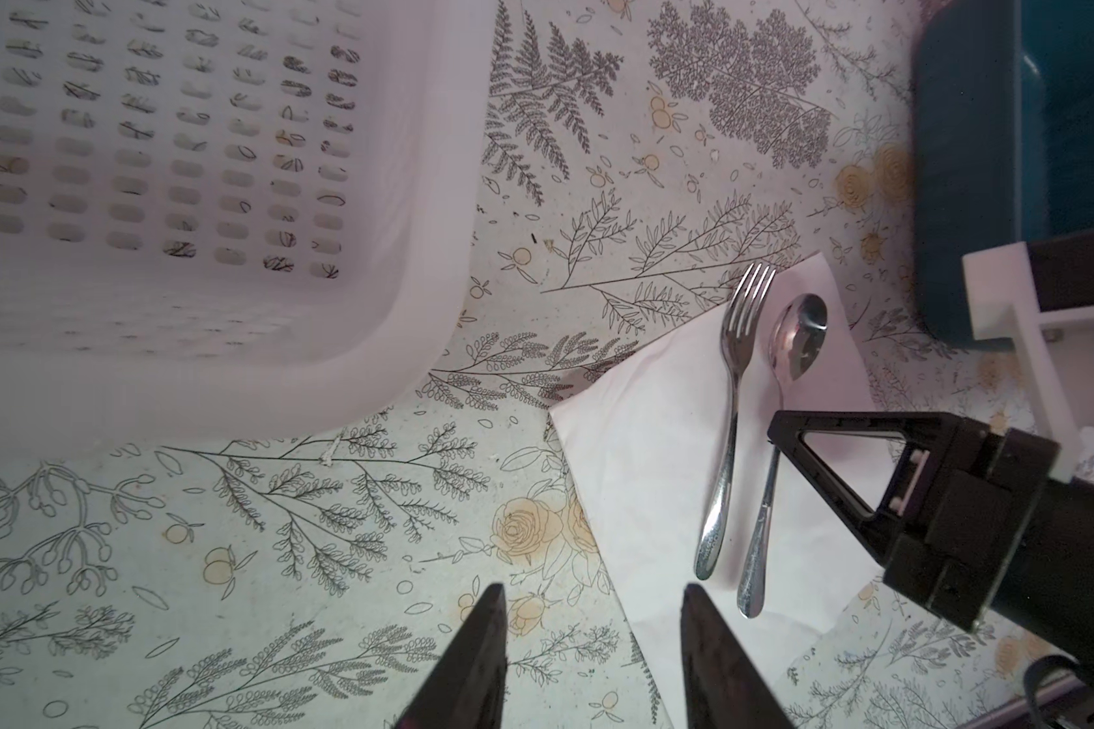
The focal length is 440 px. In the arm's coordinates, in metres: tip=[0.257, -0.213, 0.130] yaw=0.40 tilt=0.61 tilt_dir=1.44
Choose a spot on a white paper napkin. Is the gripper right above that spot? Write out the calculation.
White paper napkin: at (653, 434)
Going straight down, the gripper lands at: (504, 486)
Offset right in the image ≈ 0.077 m
Offset up in the image ≈ 0.021 m
Image right, in the arm's axes = (cos(yaw), sin(yaw)) = (cos(0.40), sin(0.40)) = (0.921, 0.389)
Image up, in the arm's axes = (-sin(yaw), cos(yaw)) = (-0.389, 0.921)
Move = offset right * image right + offset up * image up = 0.077 * (0.921, 0.389) + 0.021 * (-0.389, 0.921) = (0.063, 0.049) m
Goal = tip + move = (0.257, -0.213) + (0.063, 0.049) = (0.320, -0.164) m
Distance to move = sqrt(0.063^2 + 0.049^2) = 0.080 m
Lined up (within 0.02 m)? 0.080 >= 0.02, so no
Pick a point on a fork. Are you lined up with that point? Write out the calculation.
Fork: at (739, 349)
Going straight down, the gripper lands at: (504, 486)
Offset right in the image ≈ 0.131 m
Offset up in the image ≈ 0.063 m
Image right, in the arm's axes = (cos(yaw), sin(yaw)) = (cos(0.40), sin(0.40)) = (0.921, 0.389)
Image up, in the arm's axes = (-sin(yaw), cos(yaw)) = (-0.389, 0.921)
Move = offset right * image right + offset up * image up = 0.131 * (0.921, 0.389) + 0.063 * (-0.389, 0.921) = (0.096, 0.109) m
Goal = tip + move = (0.257, -0.213) + (0.096, 0.109) = (0.353, -0.104) m
Distance to move = sqrt(0.096^2 + 0.109^2) = 0.145 m
Lined up (within 0.02 m)? 0.145 >= 0.02, so no
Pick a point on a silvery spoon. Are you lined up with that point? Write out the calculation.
Silvery spoon: at (797, 332)
Going straight down, the gripper lands at: (504, 486)
Offset right in the image ≈ 0.166 m
Offset up in the image ≈ 0.073 m
Image right, in the arm's axes = (cos(yaw), sin(yaw)) = (cos(0.40), sin(0.40)) = (0.921, 0.389)
Image up, in the arm's axes = (-sin(yaw), cos(yaw)) = (-0.389, 0.921)
Move = offset right * image right + offset up * image up = 0.166 * (0.921, 0.389) + 0.073 * (-0.389, 0.921) = (0.124, 0.132) m
Goal = tip + move = (0.257, -0.213) + (0.124, 0.132) = (0.381, -0.081) m
Distance to move = sqrt(0.124^2 + 0.132^2) = 0.181 m
Lined up (within 0.02 m)? 0.181 >= 0.02, so no
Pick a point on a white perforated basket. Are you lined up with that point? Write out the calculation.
White perforated basket: at (192, 150)
Going straight down, the gripper lands at: (504, 486)
Offset right in the image ≈ -0.120 m
Offset up in the image ≈ 0.129 m
Image right, in the arm's axes = (cos(yaw), sin(yaw)) = (cos(0.40), sin(0.40)) = (0.921, 0.389)
Image up, in the arm's axes = (-sin(yaw), cos(yaw)) = (-0.389, 0.921)
Move = offset right * image right + offset up * image up = -0.120 * (0.921, 0.389) + 0.129 * (-0.389, 0.921) = (-0.161, 0.072) m
Goal = tip + move = (0.257, -0.213) + (-0.161, 0.072) = (0.096, -0.141) m
Distance to move = sqrt((-0.161)^2 + 0.072^2) = 0.176 m
Lined up (within 0.02 m)? 0.176 >= 0.02, so no
